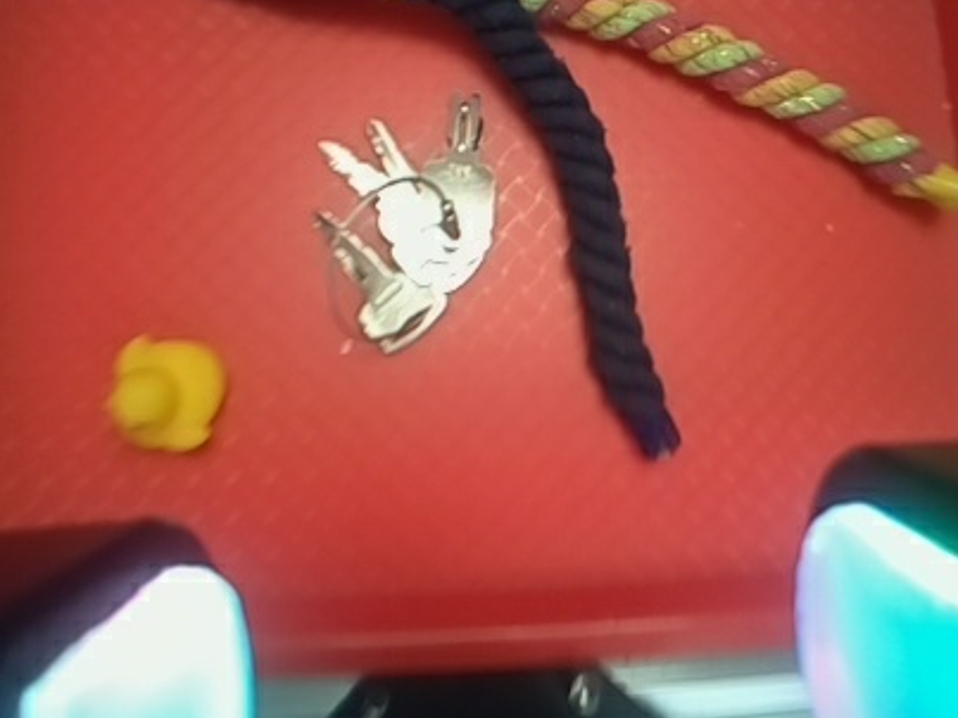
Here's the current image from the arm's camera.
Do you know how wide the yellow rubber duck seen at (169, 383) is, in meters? Looks like 0.029 meters.
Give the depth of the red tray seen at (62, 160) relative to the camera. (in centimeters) The camera is 23.6 centimeters from the red tray seen at (62, 160).
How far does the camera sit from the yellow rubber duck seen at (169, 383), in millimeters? I'd say 216 millimeters.
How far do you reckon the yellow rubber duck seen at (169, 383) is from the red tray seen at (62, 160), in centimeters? The distance is about 8.2 centimeters.
